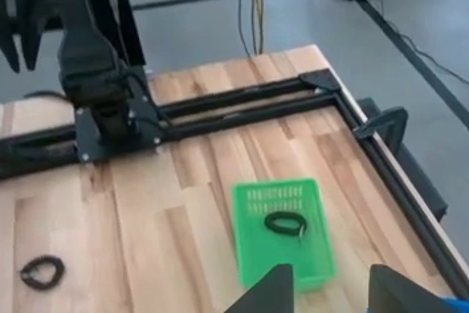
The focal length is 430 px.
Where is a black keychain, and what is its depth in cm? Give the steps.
Location: (281, 218)
Opposite edges: (264, 220), (306, 226)
Apparent span = √((306 - 264)² + (226 - 220)²) = 42 px
True span ≈ 5.9 cm
Distance = focal length · true span / apparent span = 430 · 5.9 / 42 = 60.4 cm
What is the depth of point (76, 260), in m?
0.564
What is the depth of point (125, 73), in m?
0.585
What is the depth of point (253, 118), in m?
0.727
